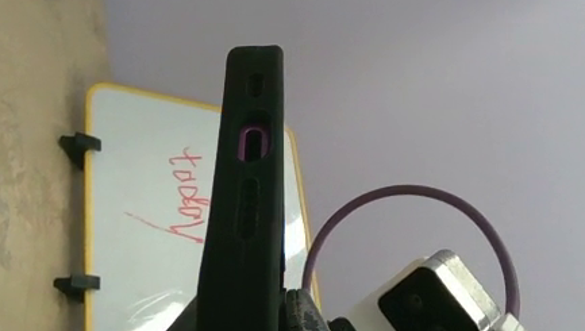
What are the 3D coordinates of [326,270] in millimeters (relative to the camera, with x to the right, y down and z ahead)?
(48, 150, 818)

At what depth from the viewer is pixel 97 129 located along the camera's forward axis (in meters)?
0.63

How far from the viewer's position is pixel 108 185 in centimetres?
61.0

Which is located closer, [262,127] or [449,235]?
[262,127]

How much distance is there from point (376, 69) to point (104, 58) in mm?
384

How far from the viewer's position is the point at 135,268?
0.59m

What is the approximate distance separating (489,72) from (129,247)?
1.859 ft

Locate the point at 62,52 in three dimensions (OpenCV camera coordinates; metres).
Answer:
(-0.256, -0.125, 0.650)

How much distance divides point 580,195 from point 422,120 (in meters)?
0.25

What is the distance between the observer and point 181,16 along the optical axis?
876mm

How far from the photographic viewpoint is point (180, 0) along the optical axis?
880 mm

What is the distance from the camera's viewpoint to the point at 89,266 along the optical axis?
55.9cm

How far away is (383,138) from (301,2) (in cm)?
23.5

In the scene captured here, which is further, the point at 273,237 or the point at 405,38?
the point at 405,38

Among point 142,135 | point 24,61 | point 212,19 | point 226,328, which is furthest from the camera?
point 212,19

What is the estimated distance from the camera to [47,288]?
20.37 inches

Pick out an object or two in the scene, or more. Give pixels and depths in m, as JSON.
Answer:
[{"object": "case", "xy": [246, 223], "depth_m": 0.094}]

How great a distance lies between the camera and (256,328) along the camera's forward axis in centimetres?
8.7
